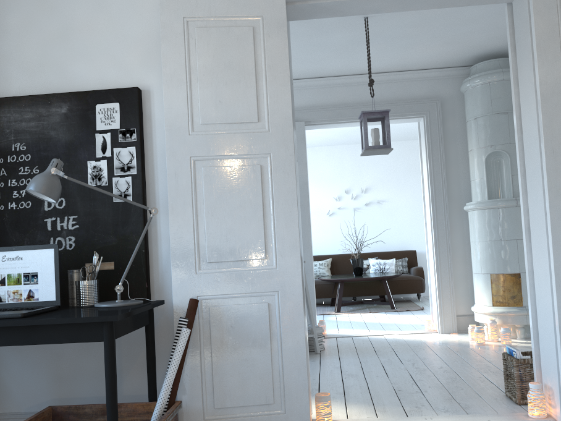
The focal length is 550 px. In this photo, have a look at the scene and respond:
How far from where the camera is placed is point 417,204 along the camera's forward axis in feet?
32.2

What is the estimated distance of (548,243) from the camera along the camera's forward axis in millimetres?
2831

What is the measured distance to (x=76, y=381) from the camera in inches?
117

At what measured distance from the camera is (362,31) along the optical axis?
15.6 ft

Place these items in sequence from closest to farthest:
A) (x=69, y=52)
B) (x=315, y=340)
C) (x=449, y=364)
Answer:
1. (x=69, y=52)
2. (x=449, y=364)
3. (x=315, y=340)

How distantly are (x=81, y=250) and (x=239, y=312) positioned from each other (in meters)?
0.92

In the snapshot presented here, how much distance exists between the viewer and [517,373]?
3.17 metres

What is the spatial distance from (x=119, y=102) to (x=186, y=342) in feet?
4.43

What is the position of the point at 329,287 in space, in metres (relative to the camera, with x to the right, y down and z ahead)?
(0.79, 1.24, 8.86)

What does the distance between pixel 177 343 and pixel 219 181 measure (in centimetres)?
84

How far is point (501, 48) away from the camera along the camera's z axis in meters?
5.35

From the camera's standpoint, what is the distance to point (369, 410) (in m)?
3.22

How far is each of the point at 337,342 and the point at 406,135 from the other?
4897 millimetres

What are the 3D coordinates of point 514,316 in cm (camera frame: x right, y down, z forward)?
(221, 100, 512)

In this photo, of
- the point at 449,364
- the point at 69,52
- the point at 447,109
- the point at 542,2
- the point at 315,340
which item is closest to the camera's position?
the point at 542,2

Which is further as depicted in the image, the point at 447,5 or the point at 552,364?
the point at 447,5

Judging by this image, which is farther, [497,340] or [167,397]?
[497,340]

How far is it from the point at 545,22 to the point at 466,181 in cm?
318

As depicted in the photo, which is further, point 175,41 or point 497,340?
point 497,340

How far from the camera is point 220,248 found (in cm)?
282

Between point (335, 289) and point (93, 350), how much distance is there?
6197 mm

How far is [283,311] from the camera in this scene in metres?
2.82

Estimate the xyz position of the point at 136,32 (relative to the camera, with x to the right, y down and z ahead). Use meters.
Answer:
(-0.80, -0.99, 3.08)
